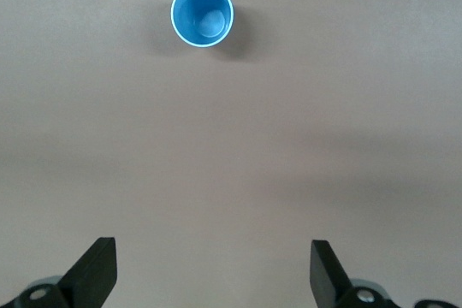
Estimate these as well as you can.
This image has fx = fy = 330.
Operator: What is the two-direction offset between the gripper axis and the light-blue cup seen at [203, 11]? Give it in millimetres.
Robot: left 39 and up 194
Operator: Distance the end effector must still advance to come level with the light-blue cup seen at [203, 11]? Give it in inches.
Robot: 14.5
